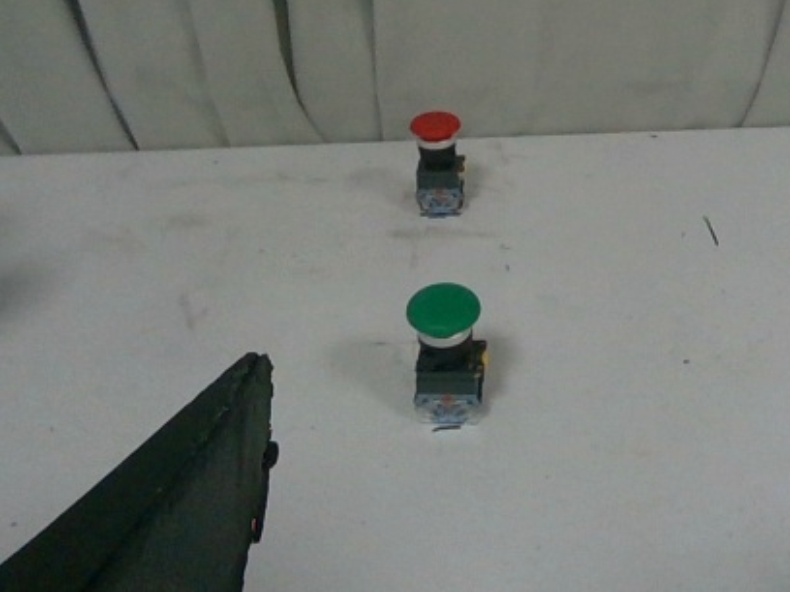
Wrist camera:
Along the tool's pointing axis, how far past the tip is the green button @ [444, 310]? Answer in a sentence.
The fingertips would come level with the green button @ [444, 310] after a forward move of 230 mm.
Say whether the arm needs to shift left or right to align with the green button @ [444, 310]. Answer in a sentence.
In the photo, the green button @ [444, 310] is found to the left of the gripper.
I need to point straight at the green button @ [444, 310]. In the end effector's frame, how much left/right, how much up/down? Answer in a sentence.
Aligning the claw with the green button @ [444, 310] in gripper coordinates takes 34 mm left and 182 mm down.
